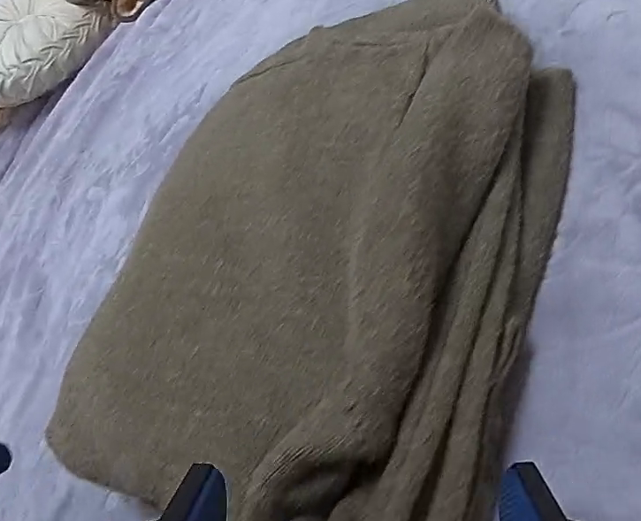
* **point (100, 173) z distance from camera:** 49.6 centimeters
* **deeper of point (186, 233) and point (371, 497):** point (186, 233)
* **point (68, 281) depth value:** 42.8 centimeters
* **camera-to-point (525, 382) distance:** 16.4 centimeters
* **closer one (point (591, 417), point (77, 218)):** point (591, 417)
* **point (525, 382) to point (68, 281) dist:** 38.6 centimeters
* **point-to-point distance point (591, 417)–point (77, 218):** 46.6 centimeters
